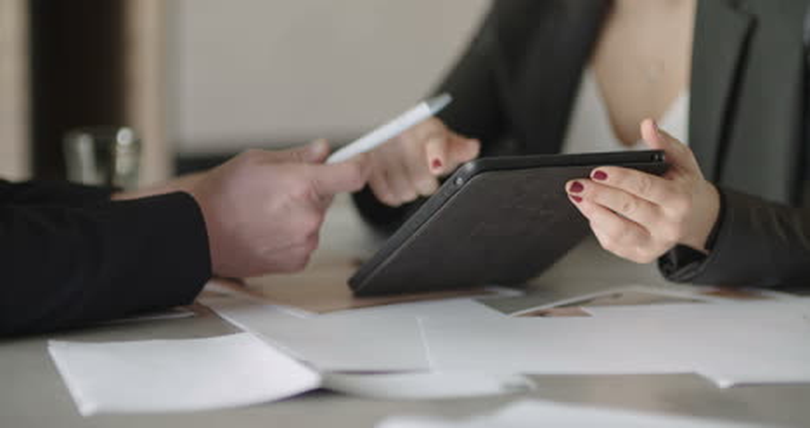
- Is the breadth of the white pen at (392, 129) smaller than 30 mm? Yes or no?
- Yes.
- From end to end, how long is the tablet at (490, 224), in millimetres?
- 257 mm.
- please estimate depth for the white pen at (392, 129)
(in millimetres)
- 1078 mm.
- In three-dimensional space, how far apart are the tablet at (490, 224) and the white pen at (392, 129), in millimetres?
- 120 mm.
